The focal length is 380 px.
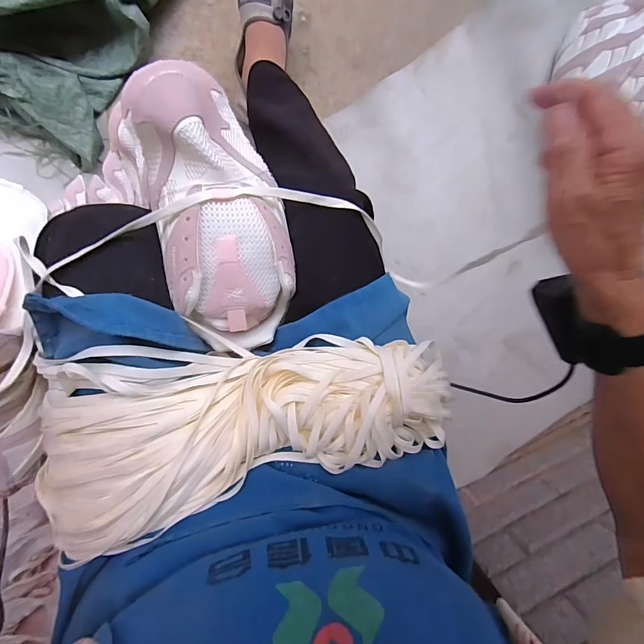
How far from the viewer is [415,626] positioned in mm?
217

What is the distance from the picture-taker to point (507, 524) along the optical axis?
662 mm

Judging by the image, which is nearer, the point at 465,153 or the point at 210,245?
the point at 210,245

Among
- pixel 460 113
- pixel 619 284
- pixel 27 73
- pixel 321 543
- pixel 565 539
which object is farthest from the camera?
pixel 460 113

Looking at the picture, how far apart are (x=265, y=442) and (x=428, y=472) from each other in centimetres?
16.3

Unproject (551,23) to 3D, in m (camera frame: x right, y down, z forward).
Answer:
(0.440, -0.572, 0.736)

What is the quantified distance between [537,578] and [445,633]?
1.561ft

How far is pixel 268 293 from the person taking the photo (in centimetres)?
34.4

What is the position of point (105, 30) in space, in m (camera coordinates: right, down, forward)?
(-0.355, -0.477, 0.628)

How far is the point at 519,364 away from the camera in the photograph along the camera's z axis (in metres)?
0.781

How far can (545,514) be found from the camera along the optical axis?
646mm

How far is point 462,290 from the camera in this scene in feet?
2.742

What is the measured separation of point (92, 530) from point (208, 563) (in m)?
0.111

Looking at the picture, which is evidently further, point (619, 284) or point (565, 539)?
point (565, 539)

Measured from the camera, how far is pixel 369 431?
335mm

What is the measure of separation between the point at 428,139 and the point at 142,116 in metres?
0.598

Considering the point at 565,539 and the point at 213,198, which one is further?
the point at 565,539

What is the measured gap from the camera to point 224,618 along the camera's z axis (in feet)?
0.754

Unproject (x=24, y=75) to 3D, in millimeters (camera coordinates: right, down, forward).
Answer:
(-426, -354, 551)

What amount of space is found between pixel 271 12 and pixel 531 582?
930 millimetres

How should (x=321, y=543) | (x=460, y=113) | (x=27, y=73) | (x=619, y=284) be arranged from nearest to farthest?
(x=619, y=284) → (x=321, y=543) → (x=27, y=73) → (x=460, y=113)

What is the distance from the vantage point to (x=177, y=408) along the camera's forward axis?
32.7cm

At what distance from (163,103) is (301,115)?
26.9 cm
